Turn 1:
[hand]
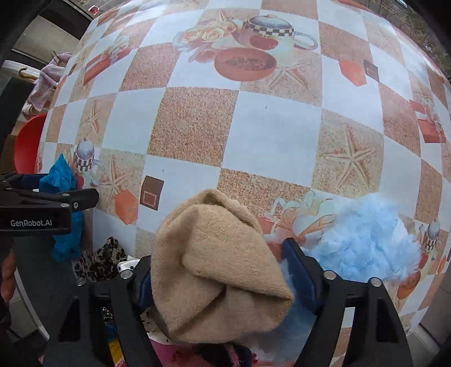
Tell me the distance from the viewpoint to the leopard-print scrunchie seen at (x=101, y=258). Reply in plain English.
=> Roughly 11.0 centimetres from the viewpoint.
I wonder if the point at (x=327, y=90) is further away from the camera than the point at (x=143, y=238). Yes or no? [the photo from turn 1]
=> no
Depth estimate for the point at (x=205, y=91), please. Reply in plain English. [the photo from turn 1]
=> Its depth is about 12.2 centimetres.
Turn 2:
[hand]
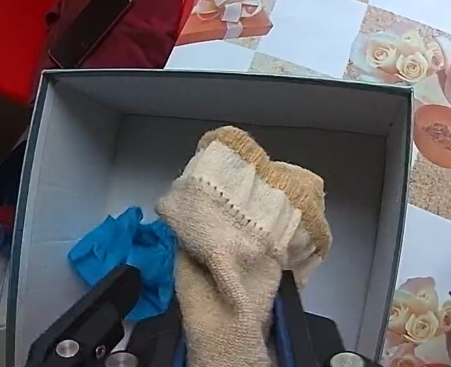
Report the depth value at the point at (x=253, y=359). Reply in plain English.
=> I'd say 8.2 centimetres.
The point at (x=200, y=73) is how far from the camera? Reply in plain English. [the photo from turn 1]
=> Somewhere near 12.2 centimetres.
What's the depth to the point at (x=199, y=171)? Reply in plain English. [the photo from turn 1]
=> Maybe 12.6 centimetres.
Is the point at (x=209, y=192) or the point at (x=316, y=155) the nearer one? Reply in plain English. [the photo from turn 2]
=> the point at (x=209, y=192)
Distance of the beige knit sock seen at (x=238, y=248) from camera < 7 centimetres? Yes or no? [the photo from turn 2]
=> no
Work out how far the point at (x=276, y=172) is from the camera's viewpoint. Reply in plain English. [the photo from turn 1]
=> Its depth is about 11.7 centimetres.
